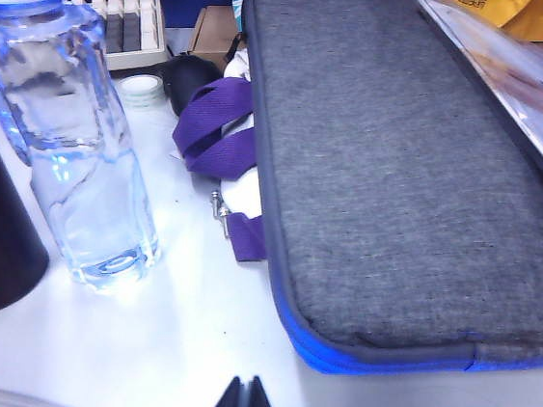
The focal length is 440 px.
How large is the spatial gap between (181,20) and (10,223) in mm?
501

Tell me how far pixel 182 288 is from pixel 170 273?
1.7 cm

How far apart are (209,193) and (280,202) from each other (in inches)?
4.85

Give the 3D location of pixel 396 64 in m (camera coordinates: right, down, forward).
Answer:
(0.098, -0.109, 0.341)

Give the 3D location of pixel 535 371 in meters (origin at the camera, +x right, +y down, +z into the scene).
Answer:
(0.140, 0.089, 0.228)

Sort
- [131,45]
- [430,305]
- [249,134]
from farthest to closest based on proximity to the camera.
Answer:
[131,45] → [249,134] → [430,305]

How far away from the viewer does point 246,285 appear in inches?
10.95

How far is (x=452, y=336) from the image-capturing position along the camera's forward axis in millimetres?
180

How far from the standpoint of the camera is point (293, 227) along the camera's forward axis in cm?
22.6

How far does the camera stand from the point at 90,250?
0.843 feet

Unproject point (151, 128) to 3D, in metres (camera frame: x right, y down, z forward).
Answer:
(-0.117, -0.073, 0.434)

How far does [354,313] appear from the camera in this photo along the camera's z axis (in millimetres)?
184

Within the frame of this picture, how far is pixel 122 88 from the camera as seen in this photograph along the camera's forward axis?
47.4cm

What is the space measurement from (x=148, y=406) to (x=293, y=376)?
74 mm

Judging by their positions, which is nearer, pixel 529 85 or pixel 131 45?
pixel 529 85

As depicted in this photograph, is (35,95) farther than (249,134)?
No

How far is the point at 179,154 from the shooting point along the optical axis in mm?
397

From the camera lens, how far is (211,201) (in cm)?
34.3

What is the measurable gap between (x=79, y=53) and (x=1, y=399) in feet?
0.575

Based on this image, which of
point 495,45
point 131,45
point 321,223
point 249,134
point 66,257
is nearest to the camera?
point 321,223

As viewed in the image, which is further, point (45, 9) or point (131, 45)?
point (131, 45)

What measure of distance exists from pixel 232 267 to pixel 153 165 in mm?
144

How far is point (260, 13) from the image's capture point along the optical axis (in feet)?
1.302
